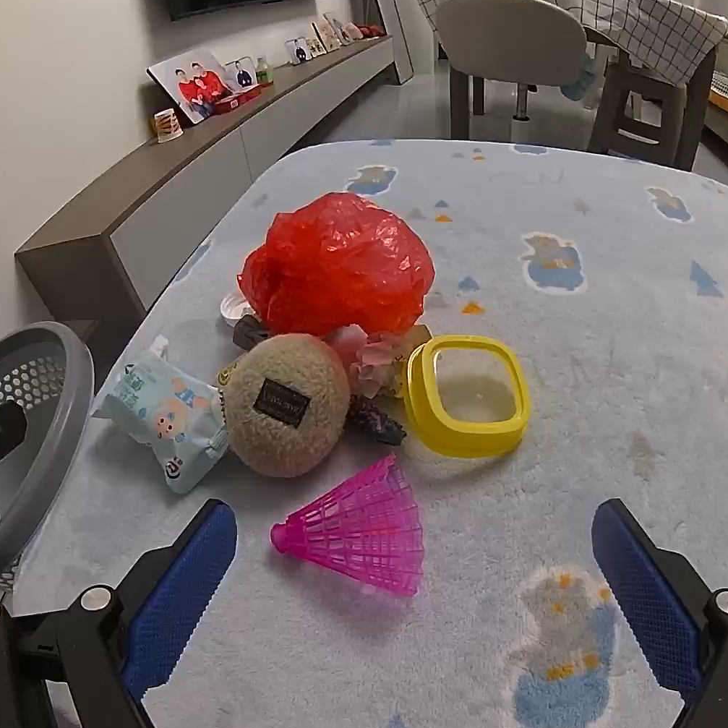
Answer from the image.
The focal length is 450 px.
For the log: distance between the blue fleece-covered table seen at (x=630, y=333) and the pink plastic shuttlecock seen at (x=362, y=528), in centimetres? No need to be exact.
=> 23 cm.
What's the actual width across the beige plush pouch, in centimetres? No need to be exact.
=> 6 cm.
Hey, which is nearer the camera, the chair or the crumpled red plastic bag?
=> The crumpled red plastic bag.
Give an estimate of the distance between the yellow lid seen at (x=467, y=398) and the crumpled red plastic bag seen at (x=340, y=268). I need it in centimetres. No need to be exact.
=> 11 cm.
